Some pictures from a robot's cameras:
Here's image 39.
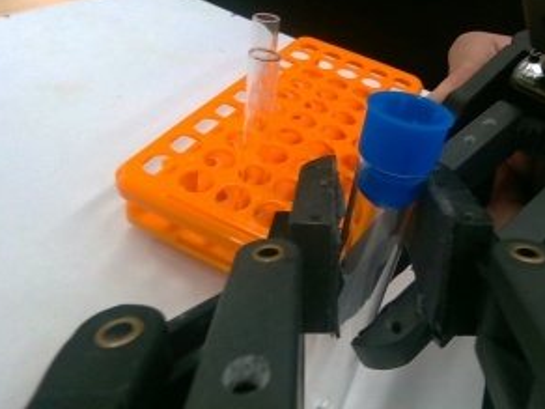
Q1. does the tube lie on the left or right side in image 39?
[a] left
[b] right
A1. [b]

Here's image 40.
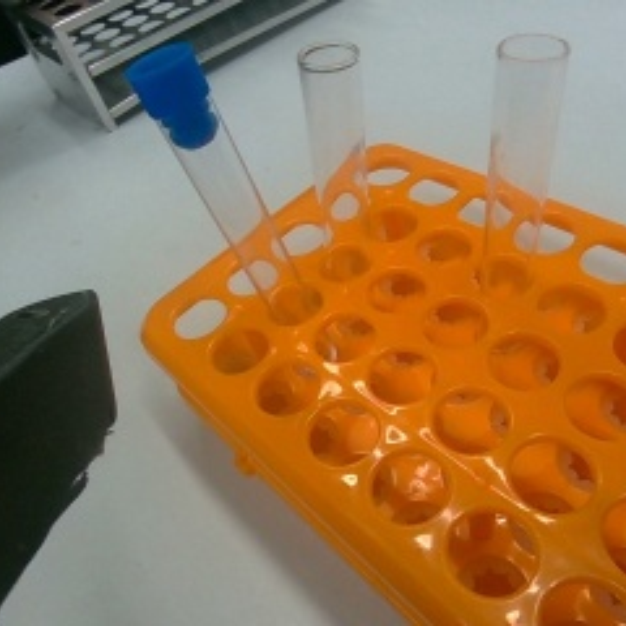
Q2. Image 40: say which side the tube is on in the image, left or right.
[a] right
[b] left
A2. [a]

